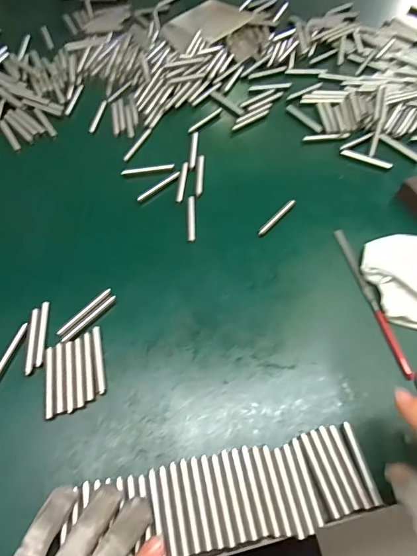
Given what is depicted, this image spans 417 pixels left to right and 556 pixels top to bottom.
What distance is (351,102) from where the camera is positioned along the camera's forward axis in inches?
19.95

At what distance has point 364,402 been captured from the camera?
0.312 metres

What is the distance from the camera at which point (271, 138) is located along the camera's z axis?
0.472 meters

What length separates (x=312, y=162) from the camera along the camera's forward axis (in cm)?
45.5

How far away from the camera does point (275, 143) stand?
469 millimetres

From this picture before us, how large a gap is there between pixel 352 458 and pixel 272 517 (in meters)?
0.075

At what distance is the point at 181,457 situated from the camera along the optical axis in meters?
0.289

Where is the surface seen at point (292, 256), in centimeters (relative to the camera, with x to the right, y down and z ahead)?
(8.6, -2.2, 38.5)

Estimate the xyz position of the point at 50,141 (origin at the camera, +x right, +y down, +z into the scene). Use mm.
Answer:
(-193, -167, 463)

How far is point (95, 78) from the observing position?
0.514 metres

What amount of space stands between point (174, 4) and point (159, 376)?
0.620 m

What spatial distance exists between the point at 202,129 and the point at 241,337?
27.6cm

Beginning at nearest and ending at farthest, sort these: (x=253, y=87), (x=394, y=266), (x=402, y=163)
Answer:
(x=394, y=266), (x=402, y=163), (x=253, y=87)

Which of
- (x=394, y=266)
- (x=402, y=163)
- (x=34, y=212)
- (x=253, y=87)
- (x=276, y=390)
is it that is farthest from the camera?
(x=253, y=87)

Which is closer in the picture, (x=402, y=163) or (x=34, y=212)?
(x=34, y=212)

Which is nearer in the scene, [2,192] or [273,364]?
[273,364]

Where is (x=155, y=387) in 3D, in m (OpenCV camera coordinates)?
(-0.044, 0.092, 0.317)

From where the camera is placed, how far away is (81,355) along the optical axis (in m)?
0.324

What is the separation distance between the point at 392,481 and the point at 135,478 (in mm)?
174

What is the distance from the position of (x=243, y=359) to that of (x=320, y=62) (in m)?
0.473

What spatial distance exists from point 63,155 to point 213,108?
0.666 ft

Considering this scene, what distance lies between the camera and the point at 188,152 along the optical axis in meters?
0.452
